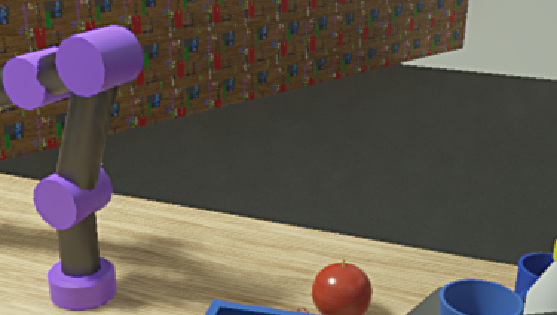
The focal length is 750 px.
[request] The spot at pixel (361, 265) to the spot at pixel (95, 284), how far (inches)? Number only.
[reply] 12.8
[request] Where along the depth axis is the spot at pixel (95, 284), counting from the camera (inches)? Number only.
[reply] 31.9
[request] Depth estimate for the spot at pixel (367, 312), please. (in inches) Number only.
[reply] 32.3
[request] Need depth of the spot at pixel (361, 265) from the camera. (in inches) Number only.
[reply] 36.5
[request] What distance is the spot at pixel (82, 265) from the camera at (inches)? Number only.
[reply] 32.0
